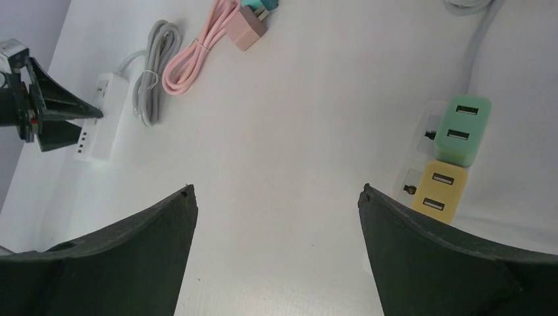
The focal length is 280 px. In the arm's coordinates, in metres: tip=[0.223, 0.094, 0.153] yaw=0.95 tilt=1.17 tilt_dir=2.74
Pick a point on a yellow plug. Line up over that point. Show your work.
Yellow plug: at (436, 199)
Where the gripper would land: (351, 205)
Error right in the picture ≈ 0.075 m
Error up in the picture ≈ -0.002 m
Picture right, in the arm's axes = (cos(yaw), sin(yaw)) = (cos(0.95), sin(0.95)) = (0.582, 0.813)
Picture up, in the arm's axes = (-sin(yaw), cos(yaw)) = (-0.813, 0.582)
Move = error right × picture right + error up × picture up = 0.075 × (0.582, 0.813) + (-0.002) × (-0.813, 0.582) = (0.045, 0.060) m
New position = tip + move = (0.223, 0.094) + (0.045, 0.060) = (0.268, 0.154) m
Distance to move = √(0.045² + 0.060²) = 0.075 m
Lined up to begin with (within 0.02 m)? 0.075 ≥ 0.02, so no
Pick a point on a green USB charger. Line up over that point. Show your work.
Green USB charger: at (460, 133)
Where the gripper would land: (351, 205)
Error right in the picture ≈ 0.094 m
Error up in the picture ≈ 0.041 m
Picture right, in the arm's axes = (cos(yaw), sin(yaw)) = (cos(0.95), sin(0.95)) = (0.582, 0.813)
Picture up, in the arm's axes = (-sin(yaw), cos(yaw)) = (-0.813, 0.582)
Move = error right × picture right + error up × picture up = 0.094 × (0.582, 0.813) + 0.041 × (-0.813, 0.582) = (0.021, 0.100) m
New position = tip + move = (0.223, 0.094) + (0.021, 0.100) = (0.244, 0.194) m
Distance to move = √(0.021² + 0.100²) = 0.102 m
Lined up to begin with (within 0.02 m)? 0.102 ≥ 0.02, so no
